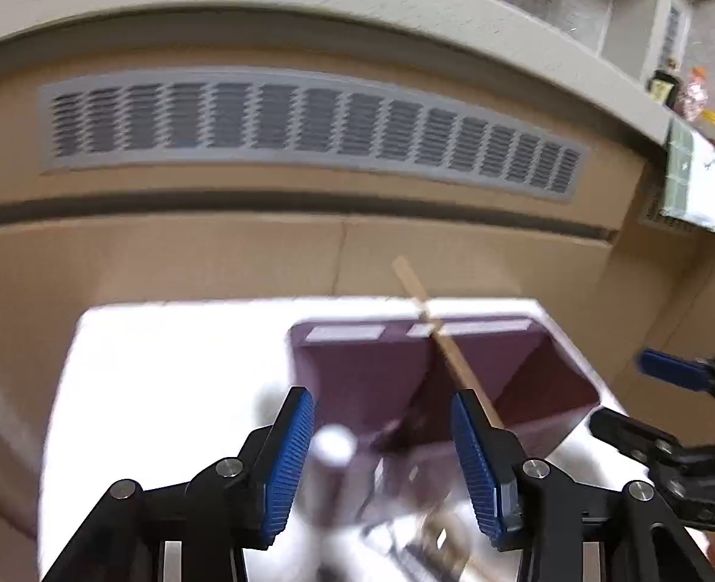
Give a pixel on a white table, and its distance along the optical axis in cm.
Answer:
[168, 361], 29.1 cm

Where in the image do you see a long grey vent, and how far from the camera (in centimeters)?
[313, 131], 29.6 centimeters

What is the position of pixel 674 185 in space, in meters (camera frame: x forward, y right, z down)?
(0.379, 0.460, -0.158)

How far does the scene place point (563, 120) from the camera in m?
0.34

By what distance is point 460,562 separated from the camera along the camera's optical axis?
19.1cm

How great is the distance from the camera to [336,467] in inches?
5.69

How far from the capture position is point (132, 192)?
283mm

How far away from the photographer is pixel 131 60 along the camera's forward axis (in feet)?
0.69

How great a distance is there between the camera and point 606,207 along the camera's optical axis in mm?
441

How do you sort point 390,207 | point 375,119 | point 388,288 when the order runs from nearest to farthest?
point 375,119, point 390,207, point 388,288

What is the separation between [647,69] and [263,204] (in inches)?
44.84

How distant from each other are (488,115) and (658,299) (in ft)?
2.29

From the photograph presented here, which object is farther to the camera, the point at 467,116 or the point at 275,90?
the point at 467,116

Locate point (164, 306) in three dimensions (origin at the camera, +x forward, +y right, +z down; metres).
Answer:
(0.346, -0.199, 0.015)

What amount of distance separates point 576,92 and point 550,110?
40mm

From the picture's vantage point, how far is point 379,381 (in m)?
0.23

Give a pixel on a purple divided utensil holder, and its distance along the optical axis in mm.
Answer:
[530, 373], 256 mm

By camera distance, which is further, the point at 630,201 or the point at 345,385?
the point at 630,201

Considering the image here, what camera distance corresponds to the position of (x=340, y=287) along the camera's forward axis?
40.6 cm

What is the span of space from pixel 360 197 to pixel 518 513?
1.065 feet
